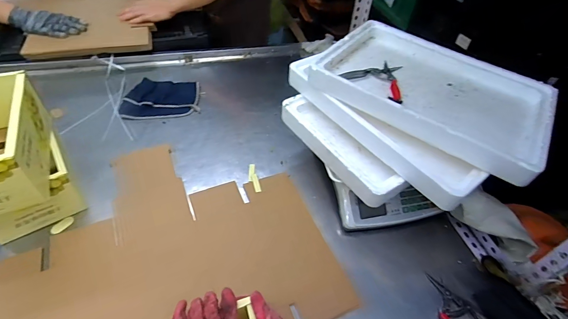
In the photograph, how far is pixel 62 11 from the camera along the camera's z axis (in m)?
1.018

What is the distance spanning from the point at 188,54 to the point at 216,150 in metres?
0.450

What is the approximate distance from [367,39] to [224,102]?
423 millimetres

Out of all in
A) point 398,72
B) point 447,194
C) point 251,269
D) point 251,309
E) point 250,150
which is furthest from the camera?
point 250,150

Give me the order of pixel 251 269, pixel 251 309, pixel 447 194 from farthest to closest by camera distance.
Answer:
1. pixel 251 269
2. pixel 447 194
3. pixel 251 309

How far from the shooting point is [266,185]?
2.319 ft

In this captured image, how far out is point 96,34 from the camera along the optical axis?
964 millimetres

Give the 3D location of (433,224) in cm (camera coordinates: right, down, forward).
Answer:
(31.5, 13.6, 67.3)

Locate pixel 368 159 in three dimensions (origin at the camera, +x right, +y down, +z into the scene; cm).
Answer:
(16.7, -0.1, 62.7)

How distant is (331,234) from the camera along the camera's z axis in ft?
2.137

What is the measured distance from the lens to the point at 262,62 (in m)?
1.075

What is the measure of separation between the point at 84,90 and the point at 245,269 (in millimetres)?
664

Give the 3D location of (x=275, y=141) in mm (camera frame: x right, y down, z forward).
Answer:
(-21, -47, 803)

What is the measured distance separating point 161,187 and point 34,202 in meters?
0.224

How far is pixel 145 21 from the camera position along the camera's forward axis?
1.015 meters

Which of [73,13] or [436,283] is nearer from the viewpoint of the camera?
[436,283]

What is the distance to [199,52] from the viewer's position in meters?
1.068

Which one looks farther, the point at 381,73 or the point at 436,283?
the point at 381,73

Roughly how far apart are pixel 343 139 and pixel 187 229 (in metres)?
0.365

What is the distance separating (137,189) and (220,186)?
168 millimetres

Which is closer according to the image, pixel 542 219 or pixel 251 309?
pixel 251 309

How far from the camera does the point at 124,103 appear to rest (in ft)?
2.804

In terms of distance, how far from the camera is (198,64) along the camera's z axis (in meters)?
1.035
